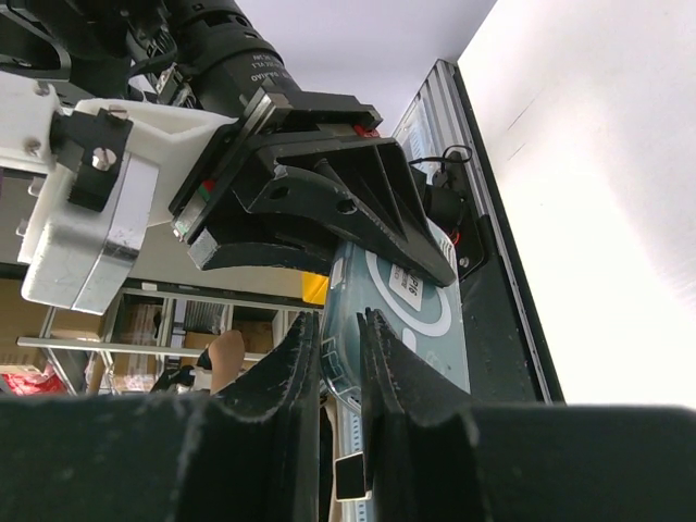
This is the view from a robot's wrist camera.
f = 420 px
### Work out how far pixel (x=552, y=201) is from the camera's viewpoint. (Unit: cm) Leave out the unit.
44.8

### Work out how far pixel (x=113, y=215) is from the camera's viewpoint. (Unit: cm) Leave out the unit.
11.7

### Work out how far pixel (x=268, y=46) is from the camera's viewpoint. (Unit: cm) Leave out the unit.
19.2

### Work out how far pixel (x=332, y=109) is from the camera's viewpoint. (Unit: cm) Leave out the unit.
18.7

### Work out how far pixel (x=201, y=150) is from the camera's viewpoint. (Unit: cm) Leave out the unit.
15.2

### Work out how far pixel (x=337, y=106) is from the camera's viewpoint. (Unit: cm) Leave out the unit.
19.1

